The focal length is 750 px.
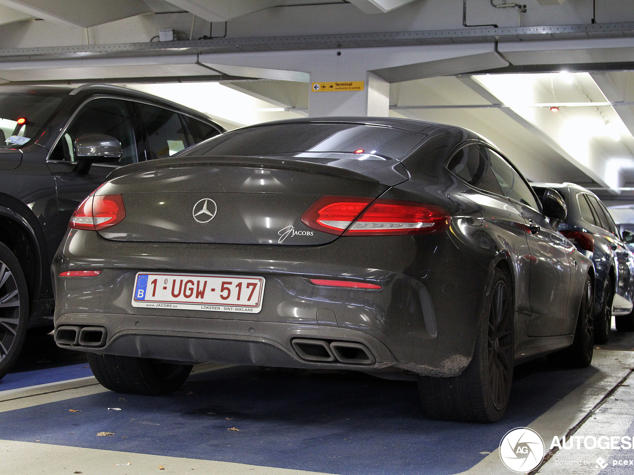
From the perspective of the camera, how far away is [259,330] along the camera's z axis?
9.27ft

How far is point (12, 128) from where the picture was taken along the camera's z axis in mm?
4583

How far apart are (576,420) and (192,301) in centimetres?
197

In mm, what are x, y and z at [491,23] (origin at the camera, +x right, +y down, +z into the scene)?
(2352, -2887, 10104)

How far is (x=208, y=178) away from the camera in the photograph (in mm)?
3040

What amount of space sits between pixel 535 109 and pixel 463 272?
50.8 feet

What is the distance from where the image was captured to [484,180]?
3845 mm

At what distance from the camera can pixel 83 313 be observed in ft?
10.1

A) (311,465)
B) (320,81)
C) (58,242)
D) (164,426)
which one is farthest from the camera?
(320,81)

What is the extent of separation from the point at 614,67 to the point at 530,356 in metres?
7.91

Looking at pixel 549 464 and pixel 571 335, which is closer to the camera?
pixel 549 464

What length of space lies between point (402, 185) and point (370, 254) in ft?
1.17

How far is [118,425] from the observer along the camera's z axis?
3.23m

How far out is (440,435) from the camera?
10.4ft

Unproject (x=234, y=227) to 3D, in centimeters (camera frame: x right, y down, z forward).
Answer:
(-32, -4, 292)

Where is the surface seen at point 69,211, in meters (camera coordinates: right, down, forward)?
(-1.49, -0.16, 4.48)

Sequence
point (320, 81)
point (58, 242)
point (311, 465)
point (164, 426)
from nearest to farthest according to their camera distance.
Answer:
point (311, 465)
point (164, 426)
point (58, 242)
point (320, 81)

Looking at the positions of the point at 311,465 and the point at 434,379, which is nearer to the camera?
the point at 311,465

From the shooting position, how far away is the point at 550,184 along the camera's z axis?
23.7ft

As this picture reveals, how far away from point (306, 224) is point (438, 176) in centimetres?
75

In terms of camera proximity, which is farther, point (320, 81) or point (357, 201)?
point (320, 81)

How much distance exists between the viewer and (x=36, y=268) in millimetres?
4366

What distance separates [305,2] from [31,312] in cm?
799
